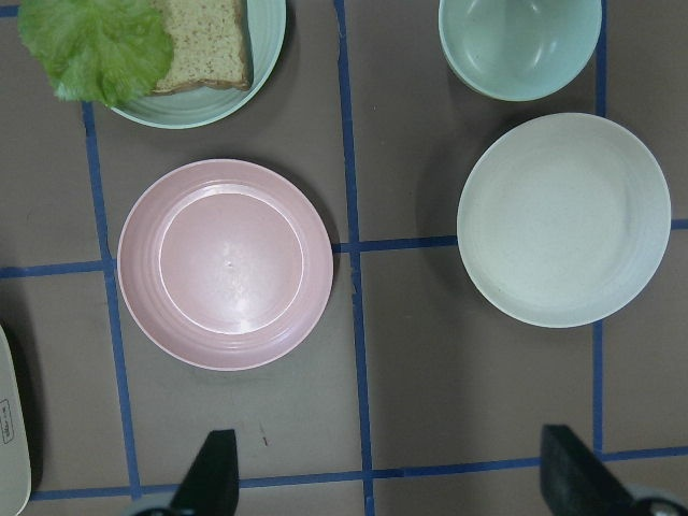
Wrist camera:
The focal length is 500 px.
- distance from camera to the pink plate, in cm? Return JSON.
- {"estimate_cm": 49.2}
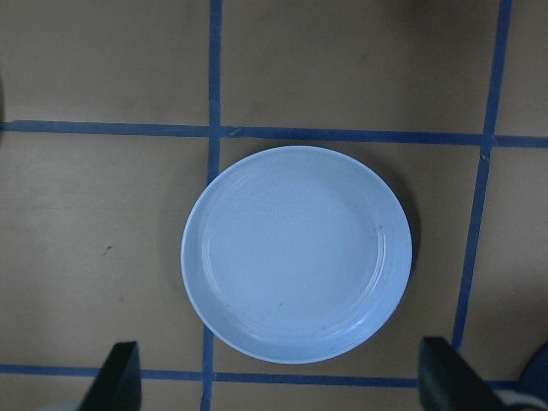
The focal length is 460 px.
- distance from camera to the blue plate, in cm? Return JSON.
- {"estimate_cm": 42.1}
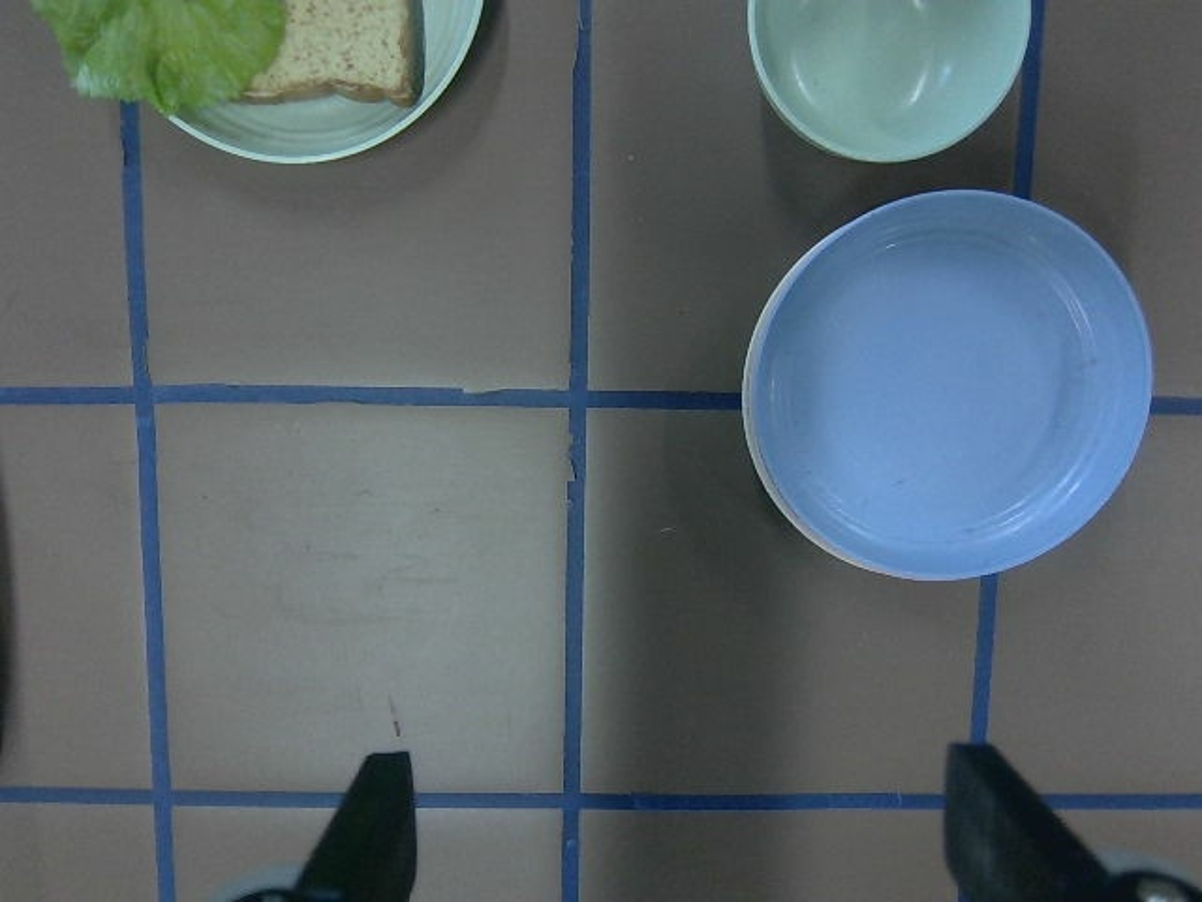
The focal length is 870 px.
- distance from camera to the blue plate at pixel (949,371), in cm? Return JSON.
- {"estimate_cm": 48.7}
